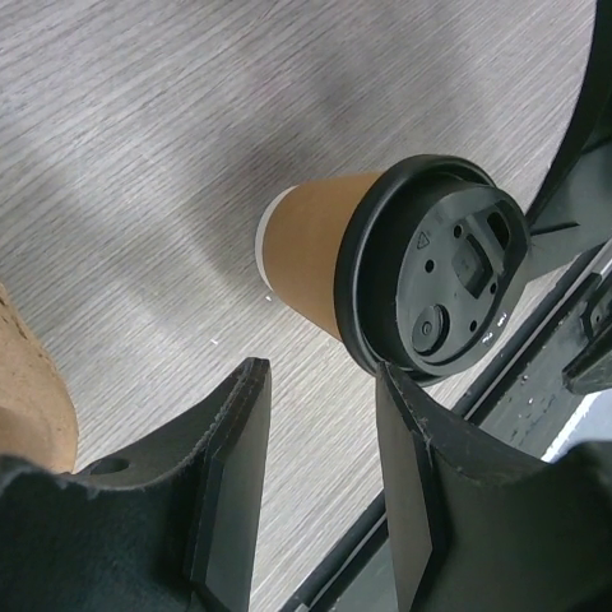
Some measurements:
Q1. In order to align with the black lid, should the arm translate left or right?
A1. Compared with the jaws, the black lid is off to the right.

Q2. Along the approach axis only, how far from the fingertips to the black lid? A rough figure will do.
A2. Only counting the approach direction, the black lid is forward of the fingertip plane by 3 cm.

